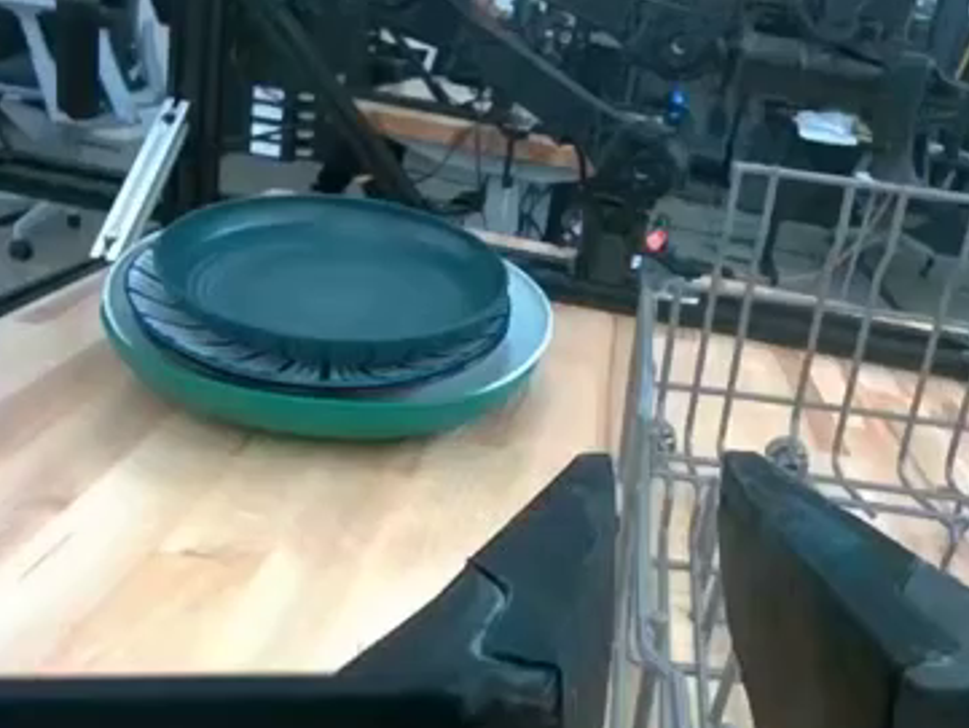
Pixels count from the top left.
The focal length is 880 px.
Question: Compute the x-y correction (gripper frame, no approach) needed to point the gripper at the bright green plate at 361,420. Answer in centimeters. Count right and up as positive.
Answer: [-13.6, -13.5]

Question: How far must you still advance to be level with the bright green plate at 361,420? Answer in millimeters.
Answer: 304

